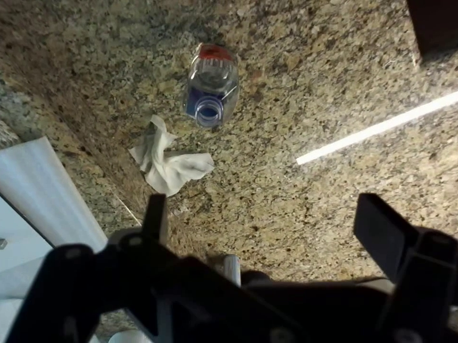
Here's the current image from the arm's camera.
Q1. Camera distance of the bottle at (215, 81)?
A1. 43.7 centimeters.

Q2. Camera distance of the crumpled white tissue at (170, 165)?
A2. 60.5 centimeters.

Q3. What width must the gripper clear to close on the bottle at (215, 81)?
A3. 7.0 centimeters.

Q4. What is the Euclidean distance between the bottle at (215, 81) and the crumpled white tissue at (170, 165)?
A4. 20.7 centimeters.

